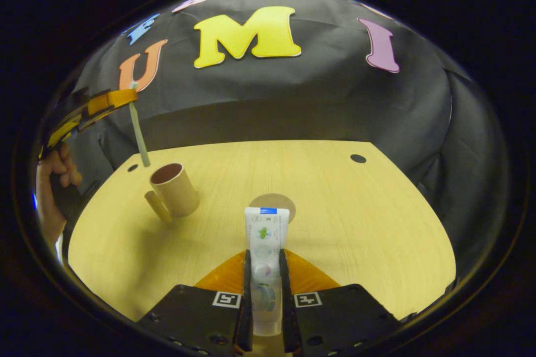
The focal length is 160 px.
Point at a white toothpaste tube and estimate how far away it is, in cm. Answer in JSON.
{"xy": [266, 238], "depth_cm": 13.8}
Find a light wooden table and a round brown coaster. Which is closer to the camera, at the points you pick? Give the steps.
Light wooden table: pixel (347, 223), depth ≈ 25.8 cm
Round brown coaster: pixel (275, 201), depth ≈ 31.2 cm
Compare the depths: 25.8 < 31.2
Closer to the camera: light wooden table
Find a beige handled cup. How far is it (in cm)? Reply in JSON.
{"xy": [173, 189], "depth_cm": 23.8}
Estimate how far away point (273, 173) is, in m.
0.385
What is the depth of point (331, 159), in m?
0.431
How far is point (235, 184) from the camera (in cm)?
35.8
